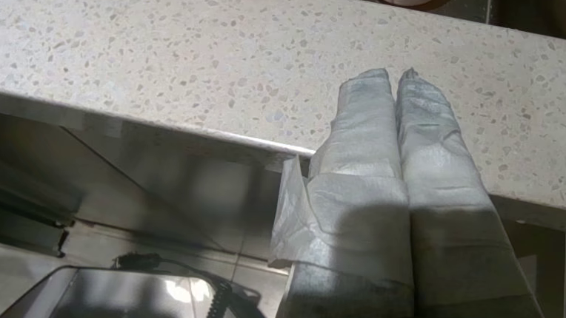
Query: Does the camera see the point at (73,288) from a shorter distance than the counter at pixel (166,41)? Yes or no?
Result: no
Query: How far is the point at (90,81) from where the picture was taken in cm? Use a full sentence.
Result: In camera coordinates, the point at (90,81) has a depth of 26.5 cm.
Query: Estimate how far from the lens the point at (18,65) is. I need it in cm. Use a full sentence.
Result: Looking through the camera, the point at (18,65) is about 27.2 cm away.
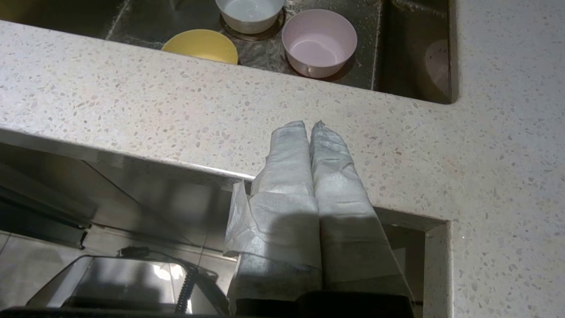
Query: How far is the counter at pixel (304,108) from where the picture was taken in cm? Use a full sentence.
Result: In camera coordinates, the counter at pixel (304,108) has a depth of 26.5 cm.
Query: Estimate how far from the lens the point at (488,221) is. I need it in cm. Use a full sentence.
Result: Looking through the camera, the point at (488,221) is about 23.6 cm away.
